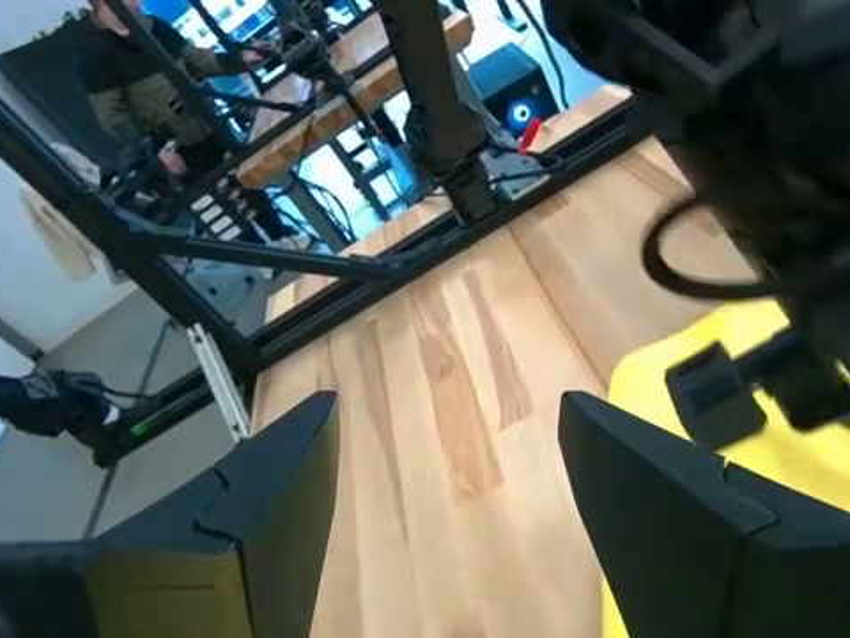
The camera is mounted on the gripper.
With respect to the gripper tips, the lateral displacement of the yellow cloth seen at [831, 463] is 23 centimeters to the right.
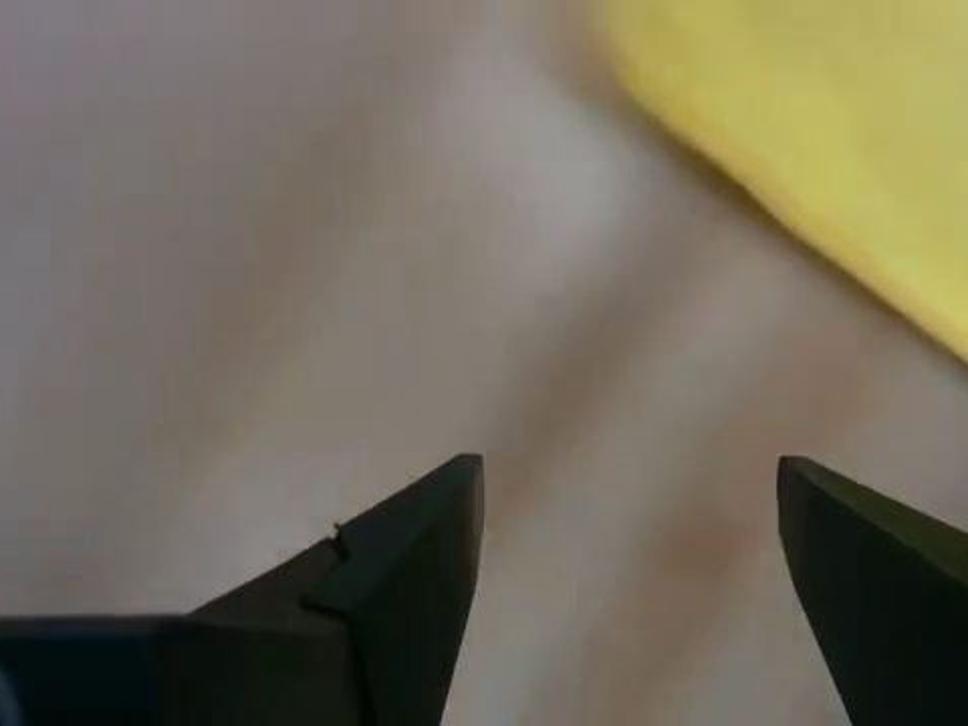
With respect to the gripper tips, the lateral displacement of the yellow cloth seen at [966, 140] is 9 centimeters to the right.
